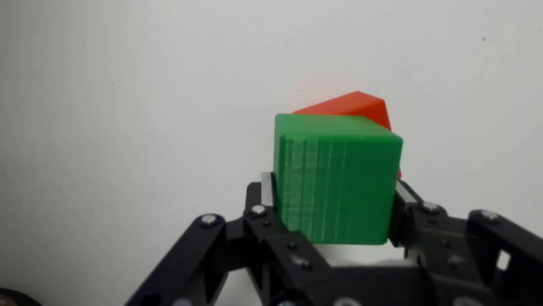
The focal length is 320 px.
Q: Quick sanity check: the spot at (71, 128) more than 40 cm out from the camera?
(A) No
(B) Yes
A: (A)
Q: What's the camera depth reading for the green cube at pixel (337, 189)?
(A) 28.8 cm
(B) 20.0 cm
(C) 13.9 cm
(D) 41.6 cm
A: (C)
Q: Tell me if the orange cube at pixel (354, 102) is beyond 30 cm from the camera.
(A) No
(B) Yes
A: (A)
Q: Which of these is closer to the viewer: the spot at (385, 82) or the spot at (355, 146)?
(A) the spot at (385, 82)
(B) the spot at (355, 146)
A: (B)
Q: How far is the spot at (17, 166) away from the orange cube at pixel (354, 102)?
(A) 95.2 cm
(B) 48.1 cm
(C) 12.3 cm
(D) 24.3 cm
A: (D)
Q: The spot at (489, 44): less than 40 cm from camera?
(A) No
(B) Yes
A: (B)
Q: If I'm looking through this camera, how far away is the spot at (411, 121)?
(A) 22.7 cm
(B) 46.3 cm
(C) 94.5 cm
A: (A)
